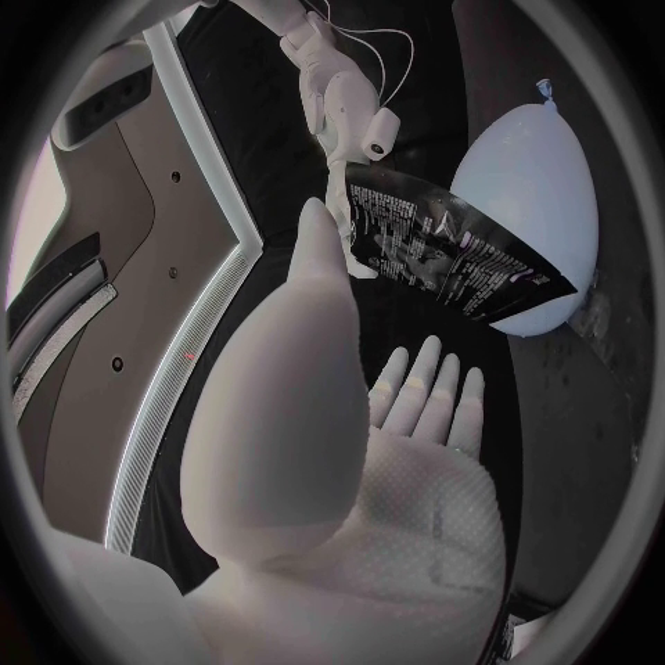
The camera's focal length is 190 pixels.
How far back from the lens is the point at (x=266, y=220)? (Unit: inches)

About 58.1 in

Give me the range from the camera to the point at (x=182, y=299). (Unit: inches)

About 42.2 in

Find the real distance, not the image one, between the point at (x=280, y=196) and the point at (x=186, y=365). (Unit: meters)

About 1.235 m

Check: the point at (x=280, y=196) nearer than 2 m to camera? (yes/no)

Yes

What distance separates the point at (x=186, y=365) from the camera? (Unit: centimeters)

About 109.7 cm

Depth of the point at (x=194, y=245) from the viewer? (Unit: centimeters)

About 110.7 cm

